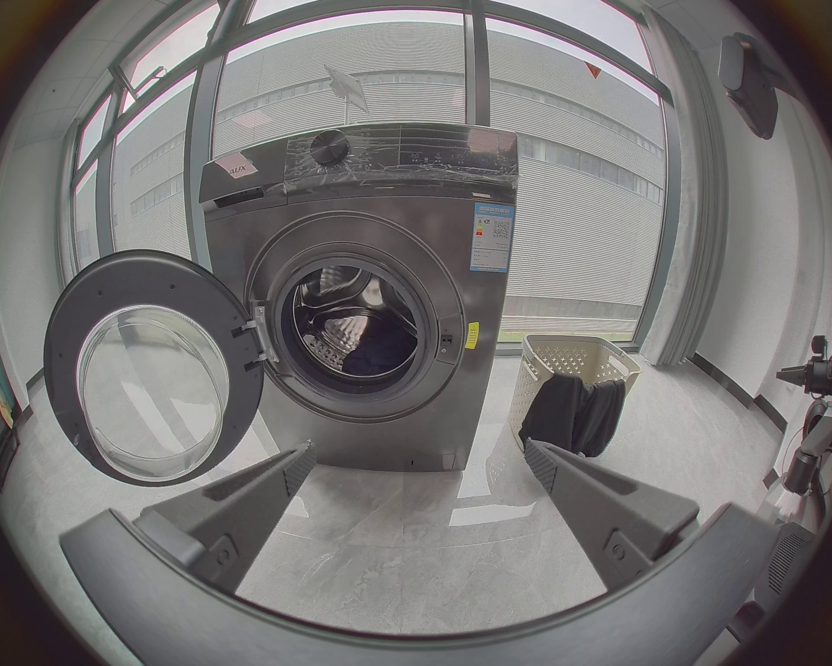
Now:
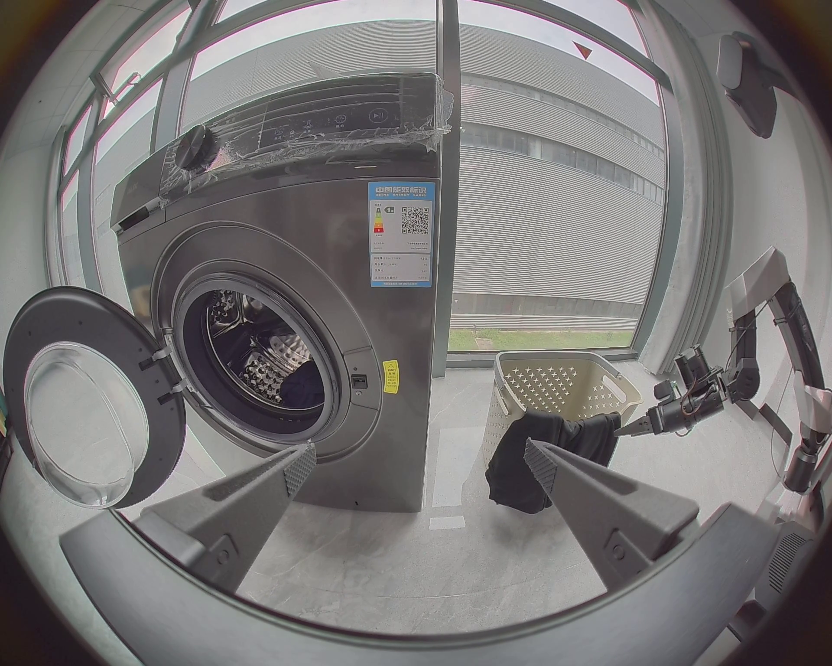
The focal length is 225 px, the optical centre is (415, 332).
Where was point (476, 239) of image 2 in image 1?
hidden
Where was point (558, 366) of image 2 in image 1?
[572, 348]
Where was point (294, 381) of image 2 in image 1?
[358, 356]
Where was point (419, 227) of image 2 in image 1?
[503, 234]
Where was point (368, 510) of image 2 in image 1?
[418, 471]
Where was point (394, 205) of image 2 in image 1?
[490, 219]
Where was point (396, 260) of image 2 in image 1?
[488, 254]
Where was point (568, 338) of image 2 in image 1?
[575, 331]
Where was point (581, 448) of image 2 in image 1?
[594, 409]
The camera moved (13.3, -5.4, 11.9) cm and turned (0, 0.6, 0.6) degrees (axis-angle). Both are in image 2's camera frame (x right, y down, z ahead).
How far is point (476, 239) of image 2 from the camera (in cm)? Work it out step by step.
Match in image 1: hidden, so can't triangulate
Depth ≈ 95.1 cm
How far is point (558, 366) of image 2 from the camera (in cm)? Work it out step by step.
Match in image 1: (572, 348)
Lens distortion: too large to triangulate
Depth ≈ 62.2 cm
